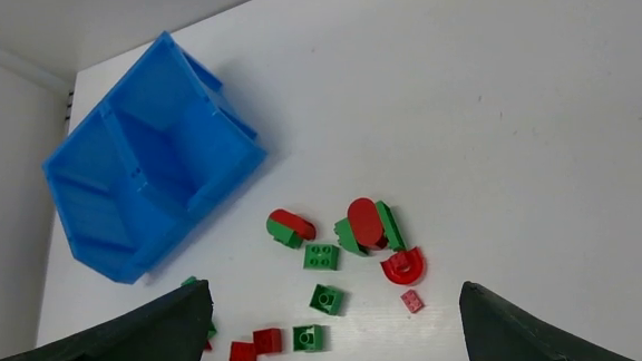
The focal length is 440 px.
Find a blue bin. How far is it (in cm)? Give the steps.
Position in the image: (164, 147)
Opposite edges: (71, 249), (222, 86)
Apparent span = √((222 - 71)² + (249 - 86)²) = 222 px
True span ≈ 34.7 cm
Distance from the camera = focal length × true span / apparent span = 440 × 34.7 / 222 = 68.8 cm
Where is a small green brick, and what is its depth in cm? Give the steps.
Position in the image: (310, 334)
Opposite edges: (294, 339), (324, 337)
Apparent span = √((324 - 294)² + (339 - 337)²) = 30 px
True span ≈ 3.9 cm
Distance from the camera = focal length × true span / apparent span = 440 × 3.9 / 30 = 57.2 cm
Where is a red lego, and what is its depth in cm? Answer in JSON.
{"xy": [243, 353], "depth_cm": 58.1}
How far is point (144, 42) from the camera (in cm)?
85.3
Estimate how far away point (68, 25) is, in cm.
79.9
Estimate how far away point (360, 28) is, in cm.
64.4
